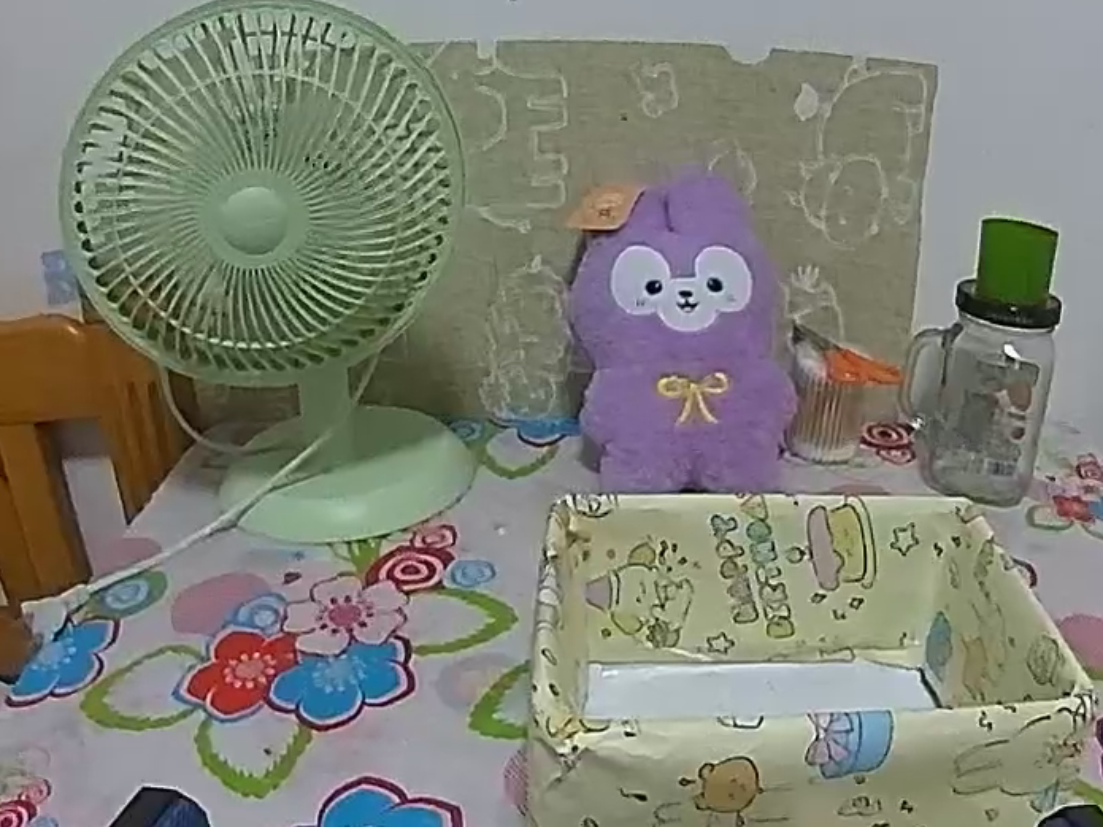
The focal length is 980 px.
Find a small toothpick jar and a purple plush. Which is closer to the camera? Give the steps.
Small toothpick jar: pixel (826, 410), depth: about 66.8 cm
Purple plush: pixel (683, 346), depth: about 60.5 cm
Depths: 60.5 < 66.8
Closer: purple plush
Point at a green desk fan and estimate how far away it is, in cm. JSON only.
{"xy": [270, 267], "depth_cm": 45.9}
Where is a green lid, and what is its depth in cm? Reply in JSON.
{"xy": [1018, 264], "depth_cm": 56.7}
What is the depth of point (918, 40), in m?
0.616
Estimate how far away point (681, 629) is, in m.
0.454
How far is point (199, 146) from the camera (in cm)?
42.7
